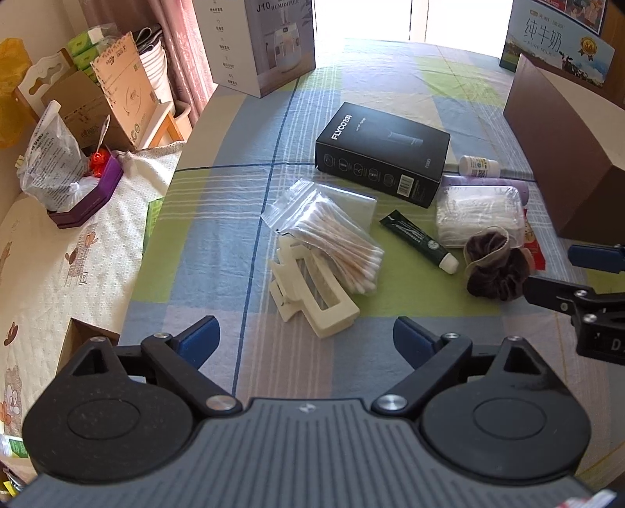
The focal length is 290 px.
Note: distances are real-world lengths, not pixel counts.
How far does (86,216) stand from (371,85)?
0.819 meters

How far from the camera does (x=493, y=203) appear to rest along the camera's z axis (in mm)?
217

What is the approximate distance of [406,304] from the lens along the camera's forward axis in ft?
0.731

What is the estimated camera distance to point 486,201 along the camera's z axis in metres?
0.222

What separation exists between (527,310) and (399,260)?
13.5 cm

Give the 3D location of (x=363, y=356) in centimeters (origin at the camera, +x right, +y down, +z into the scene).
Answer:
(4.1, 7.9, 20.3)

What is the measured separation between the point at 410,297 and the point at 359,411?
18.3cm

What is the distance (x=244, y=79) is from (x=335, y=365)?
405 mm

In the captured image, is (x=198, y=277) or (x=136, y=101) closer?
(x=198, y=277)

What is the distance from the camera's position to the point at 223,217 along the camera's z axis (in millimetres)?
284

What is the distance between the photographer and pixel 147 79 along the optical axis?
3.172 ft

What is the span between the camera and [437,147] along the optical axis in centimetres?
25.7

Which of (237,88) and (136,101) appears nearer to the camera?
(237,88)

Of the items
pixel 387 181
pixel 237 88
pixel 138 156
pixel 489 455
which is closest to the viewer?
pixel 489 455

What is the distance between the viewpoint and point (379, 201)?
28.2 cm

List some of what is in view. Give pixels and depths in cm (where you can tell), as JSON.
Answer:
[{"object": "milk carton case", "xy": [555, 43]}, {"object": "green tube", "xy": [420, 240], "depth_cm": 24.0}, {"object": "purple tray", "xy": [90, 203], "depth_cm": 66.9}, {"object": "white humidifier box", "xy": [270, 43], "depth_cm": 33.5}, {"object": "black box", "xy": [383, 152], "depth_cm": 25.6}]

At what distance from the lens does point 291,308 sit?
21.7 centimetres

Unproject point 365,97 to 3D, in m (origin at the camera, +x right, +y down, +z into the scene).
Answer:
(0.084, -0.222, 0.381)
